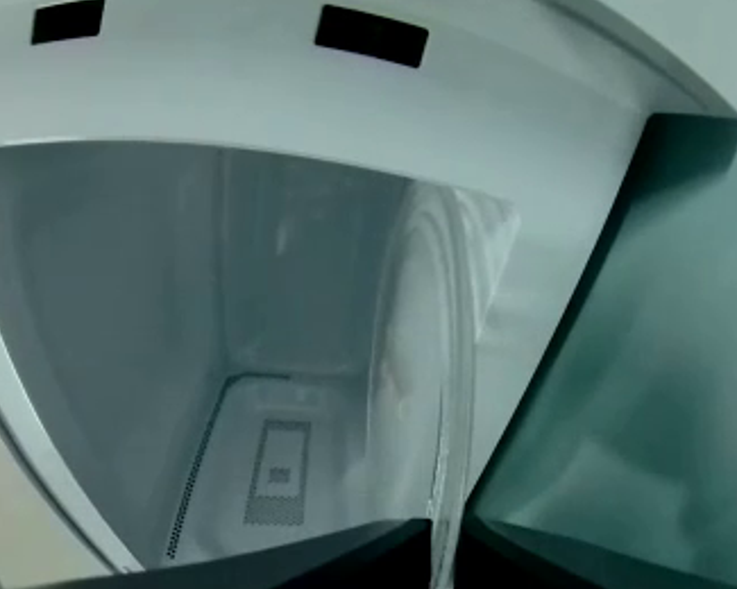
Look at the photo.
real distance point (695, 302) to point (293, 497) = 338 mm
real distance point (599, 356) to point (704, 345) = 42 mm
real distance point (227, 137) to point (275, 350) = 355 mm
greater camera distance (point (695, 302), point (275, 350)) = point (275, 350)
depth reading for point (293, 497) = 294 mm
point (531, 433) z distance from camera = 135 mm
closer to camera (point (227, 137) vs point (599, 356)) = point (227, 137)
